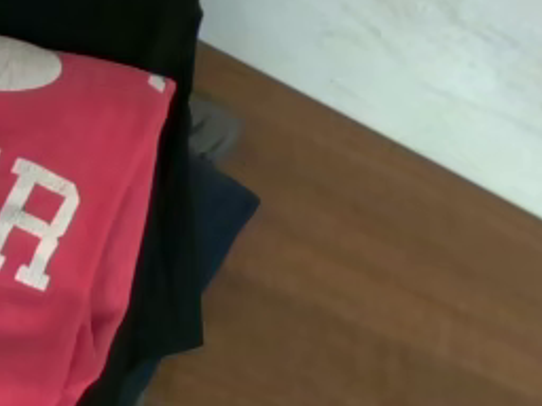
I want to know how far the surface at <223, 125> is from the camera. (in metres) Leave out the unit. 0.478
Looking at this photo, is the surface at <360, 9> farther from the camera than the surface at <515, 208>? Reply YES or NO. NO
Is the surface at <272, 104> nearer the camera than the surface at <134, 341> is? Reply YES or NO. NO
For this image, determine the depth of the surface at <310, 94>. (in metres) Leave out the unit. 0.518
What depth would a depth sensor at the camera report for the surface at <303, 37>? (in metres) Leave out the unit. 0.466
